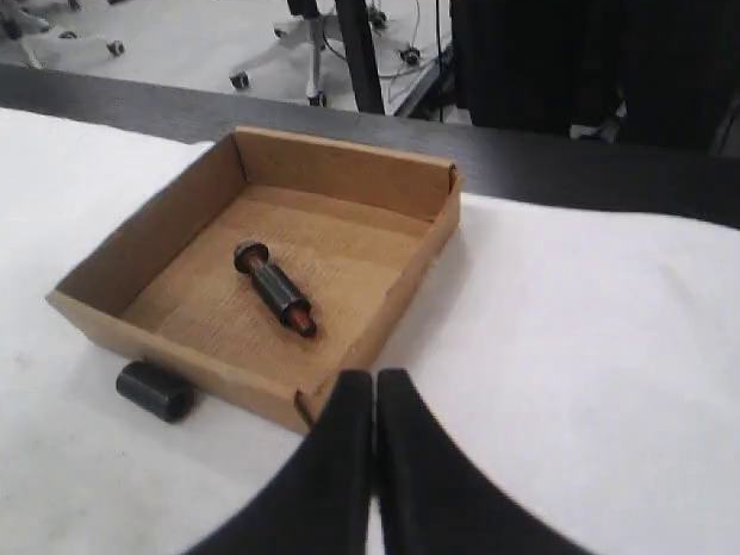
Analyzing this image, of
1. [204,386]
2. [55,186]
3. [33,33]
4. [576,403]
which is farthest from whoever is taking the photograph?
[33,33]

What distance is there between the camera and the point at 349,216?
34.8 cm

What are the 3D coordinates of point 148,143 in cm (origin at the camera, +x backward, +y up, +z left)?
(-45.2, 10.4, 17.2)

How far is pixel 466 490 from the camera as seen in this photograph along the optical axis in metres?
0.076

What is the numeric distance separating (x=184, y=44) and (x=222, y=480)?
2.594m

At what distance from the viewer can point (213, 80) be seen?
2.202 meters

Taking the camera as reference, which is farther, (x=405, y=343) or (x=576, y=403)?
(x=405, y=343)

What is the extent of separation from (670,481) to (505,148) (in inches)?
8.74

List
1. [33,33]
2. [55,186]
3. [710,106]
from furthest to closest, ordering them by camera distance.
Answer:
[33,33] > [710,106] > [55,186]

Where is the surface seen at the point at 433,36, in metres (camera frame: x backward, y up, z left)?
(-1.904, 0.799, -0.209)

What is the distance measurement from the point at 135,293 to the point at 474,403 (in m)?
0.200

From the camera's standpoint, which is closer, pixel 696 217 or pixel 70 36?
pixel 696 217

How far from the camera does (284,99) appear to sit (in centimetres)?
197.4

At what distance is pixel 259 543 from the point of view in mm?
63

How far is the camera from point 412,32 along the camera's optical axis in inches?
76.94

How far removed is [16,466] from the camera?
0.273 meters

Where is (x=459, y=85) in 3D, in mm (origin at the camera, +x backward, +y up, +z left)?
(-1700, 568, -264)

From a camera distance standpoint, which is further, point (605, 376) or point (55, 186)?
point (55, 186)

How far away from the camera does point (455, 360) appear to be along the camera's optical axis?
10.60 inches

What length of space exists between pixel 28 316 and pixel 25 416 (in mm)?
73

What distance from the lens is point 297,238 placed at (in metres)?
0.343

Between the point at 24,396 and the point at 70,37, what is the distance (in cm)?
291.2

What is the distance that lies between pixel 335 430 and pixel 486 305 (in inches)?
8.10
